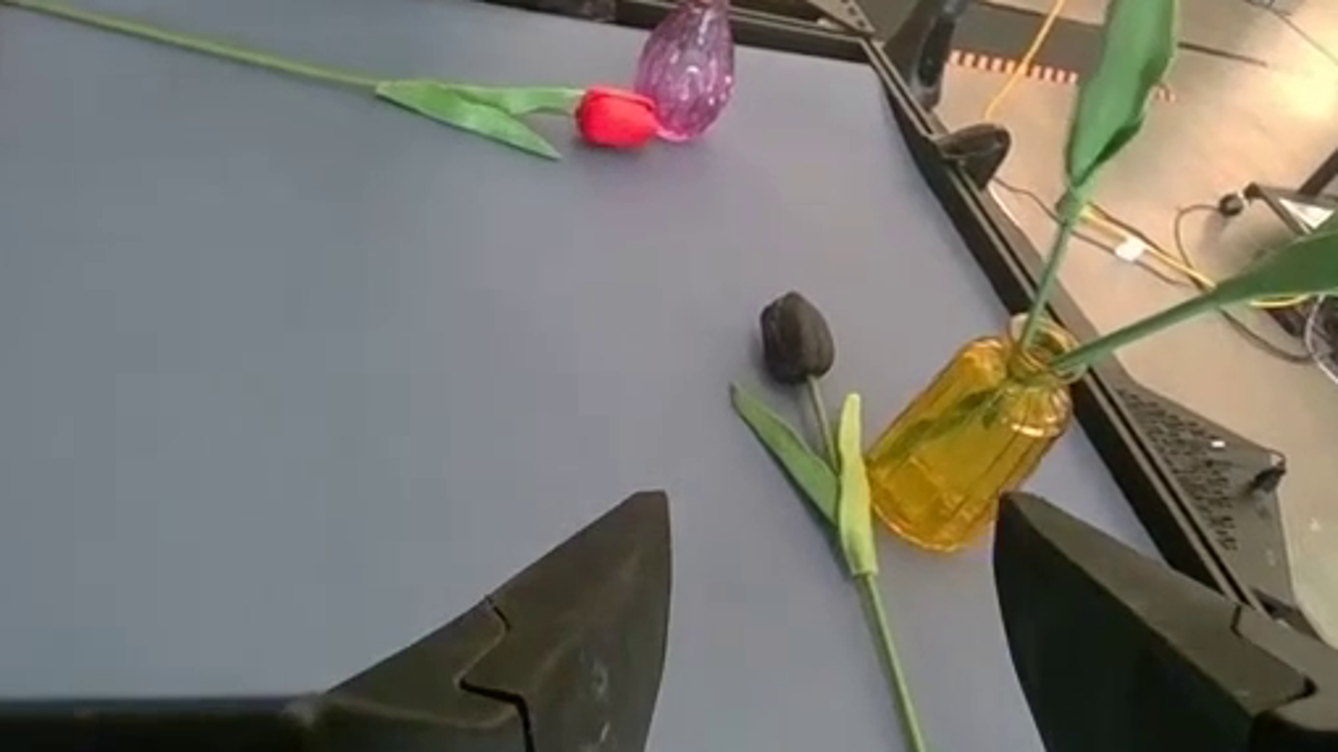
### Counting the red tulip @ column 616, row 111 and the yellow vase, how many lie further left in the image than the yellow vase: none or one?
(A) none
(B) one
B

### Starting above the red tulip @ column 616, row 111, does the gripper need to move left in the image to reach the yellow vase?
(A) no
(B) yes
A

